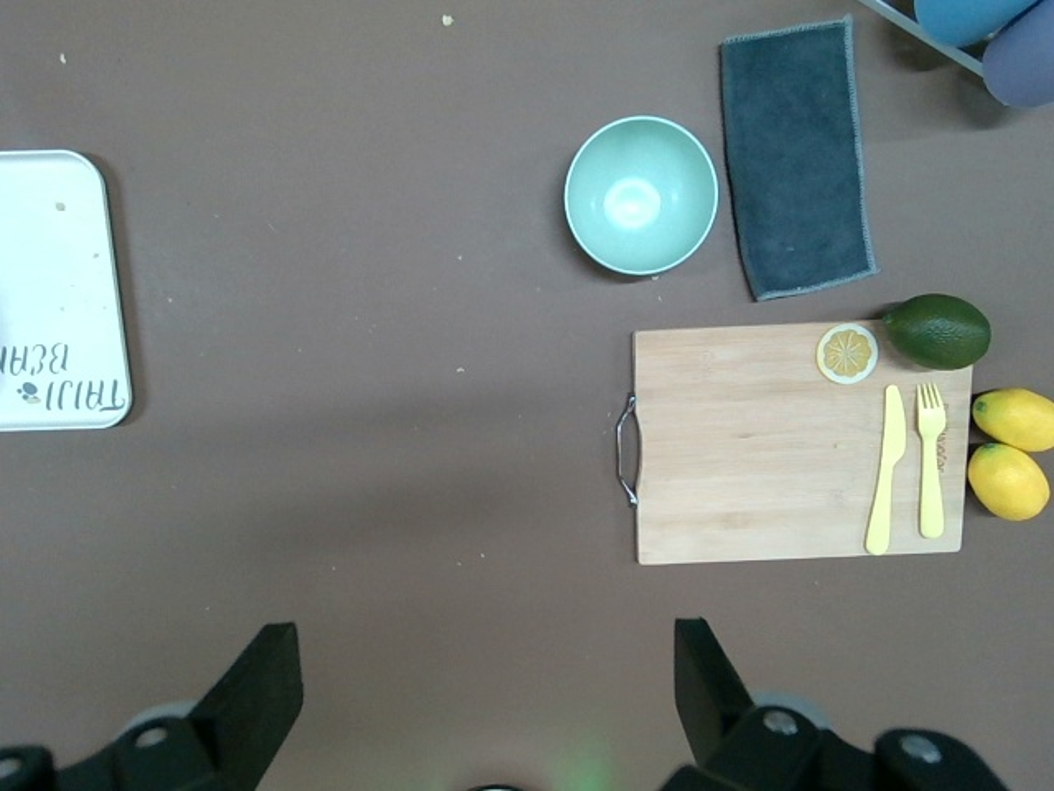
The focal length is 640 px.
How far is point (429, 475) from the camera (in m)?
0.64
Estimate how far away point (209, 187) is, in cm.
60.0
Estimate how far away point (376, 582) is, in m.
0.66
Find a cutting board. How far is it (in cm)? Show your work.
Position in the image: (760, 449)
Edges: (640, 447), (967, 433)
Size in pixels = sqrt((967 - 640)**2 + (447 - 433)**2) = 327 px
Physical size ~ 32.5 cm
Depth = focal length * physical size / size in pixels = 640 * 32.5 / 327 = 63.6 cm
